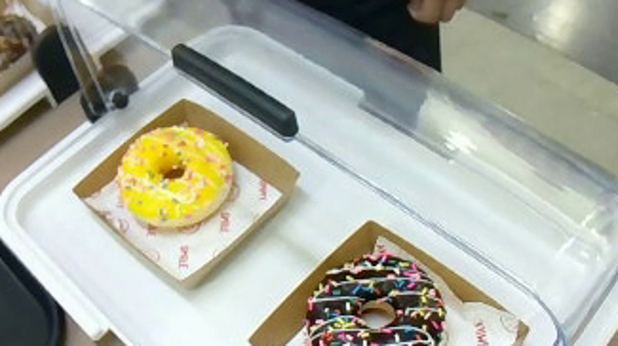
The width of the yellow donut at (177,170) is 0.093 metres.
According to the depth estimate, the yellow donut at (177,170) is 0.561 metres from the camera.
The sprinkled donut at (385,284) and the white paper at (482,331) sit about 0.074 metres from each other.
